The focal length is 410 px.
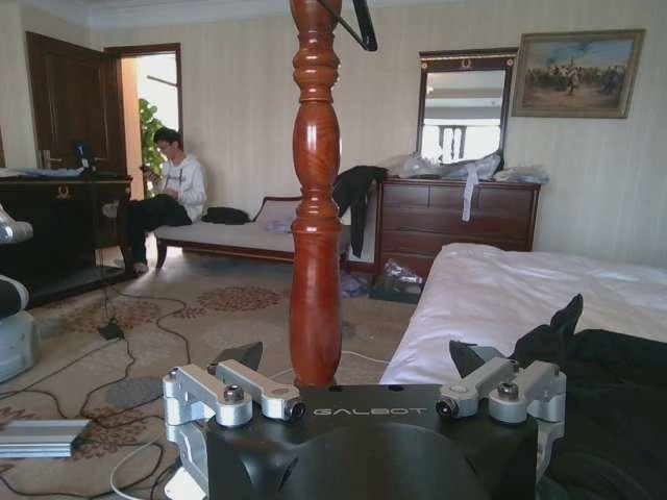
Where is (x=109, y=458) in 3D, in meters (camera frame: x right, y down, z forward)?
(-0.718, 0.647, 1.296)

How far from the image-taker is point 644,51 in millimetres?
2979

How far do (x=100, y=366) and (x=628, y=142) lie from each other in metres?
3.798

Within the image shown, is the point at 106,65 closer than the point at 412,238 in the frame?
No

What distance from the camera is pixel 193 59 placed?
4.071 meters

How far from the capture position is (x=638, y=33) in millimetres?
2964

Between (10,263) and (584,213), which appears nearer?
(10,263)

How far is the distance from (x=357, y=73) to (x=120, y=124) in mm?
2718

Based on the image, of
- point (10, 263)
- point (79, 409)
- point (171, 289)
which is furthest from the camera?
point (171, 289)

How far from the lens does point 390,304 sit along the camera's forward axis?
294.0cm

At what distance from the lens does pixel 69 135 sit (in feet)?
13.223

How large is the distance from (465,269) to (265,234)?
2334mm

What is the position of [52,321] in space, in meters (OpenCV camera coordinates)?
(-1.651, 0.383, 2.378)

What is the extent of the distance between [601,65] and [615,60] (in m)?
0.088

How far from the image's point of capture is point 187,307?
269.9 centimetres

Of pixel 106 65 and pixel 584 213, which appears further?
pixel 106 65

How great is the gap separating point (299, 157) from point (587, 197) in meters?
3.337

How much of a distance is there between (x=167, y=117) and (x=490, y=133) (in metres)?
3.381

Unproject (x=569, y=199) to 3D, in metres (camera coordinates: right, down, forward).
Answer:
(1.888, -0.455, 3.293)

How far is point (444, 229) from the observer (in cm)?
315.3

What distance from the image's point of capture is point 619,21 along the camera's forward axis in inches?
117.69

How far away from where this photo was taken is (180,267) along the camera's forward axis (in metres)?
3.746

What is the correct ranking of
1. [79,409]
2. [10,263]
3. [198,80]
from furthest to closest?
[198,80], [10,263], [79,409]
